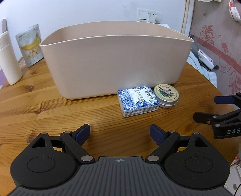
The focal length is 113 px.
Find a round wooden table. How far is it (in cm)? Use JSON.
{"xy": [45, 108], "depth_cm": 18.9}
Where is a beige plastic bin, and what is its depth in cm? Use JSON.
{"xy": [114, 60], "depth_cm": 15.1}
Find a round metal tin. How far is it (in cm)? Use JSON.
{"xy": [166, 95], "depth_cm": 19.5}
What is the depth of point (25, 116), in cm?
17.1
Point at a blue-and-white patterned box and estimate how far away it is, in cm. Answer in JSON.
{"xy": [138, 102], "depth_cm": 18.0}
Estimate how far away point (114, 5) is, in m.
0.454
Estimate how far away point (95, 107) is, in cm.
19.7
